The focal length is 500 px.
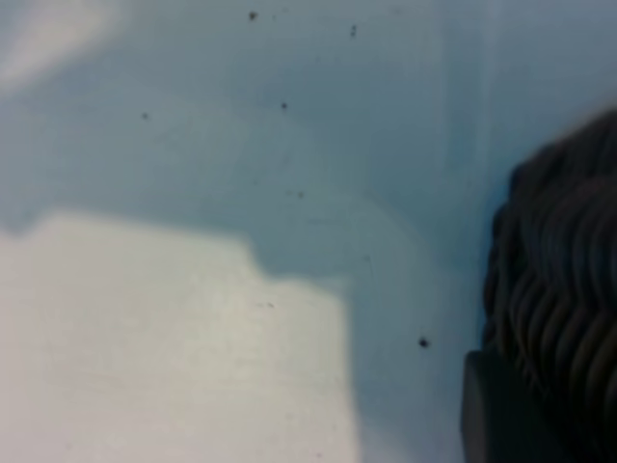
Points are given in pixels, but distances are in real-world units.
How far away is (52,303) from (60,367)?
1.9cm

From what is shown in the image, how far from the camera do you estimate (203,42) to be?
0.373ft

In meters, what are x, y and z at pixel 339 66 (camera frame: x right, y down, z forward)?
(0.006, -0.037, 0.121)

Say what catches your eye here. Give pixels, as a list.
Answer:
- basket [568, 259]

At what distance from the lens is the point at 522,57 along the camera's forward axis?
128 millimetres

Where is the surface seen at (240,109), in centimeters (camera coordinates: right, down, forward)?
(-1.8, -2.6, 11.9)

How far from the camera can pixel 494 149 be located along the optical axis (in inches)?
5.28

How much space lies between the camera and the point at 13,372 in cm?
12.9

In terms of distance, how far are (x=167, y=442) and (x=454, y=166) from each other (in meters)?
0.111

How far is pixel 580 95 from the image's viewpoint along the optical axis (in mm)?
134

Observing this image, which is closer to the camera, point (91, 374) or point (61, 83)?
point (61, 83)

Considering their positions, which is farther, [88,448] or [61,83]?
[88,448]

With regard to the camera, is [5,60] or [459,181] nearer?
[5,60]

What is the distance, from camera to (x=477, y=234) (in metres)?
0.141

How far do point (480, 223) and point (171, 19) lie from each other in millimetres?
95

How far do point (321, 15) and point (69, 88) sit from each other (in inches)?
2.31

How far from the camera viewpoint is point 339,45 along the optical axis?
0.391 ft

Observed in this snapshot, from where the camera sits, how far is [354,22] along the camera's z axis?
0.387ft
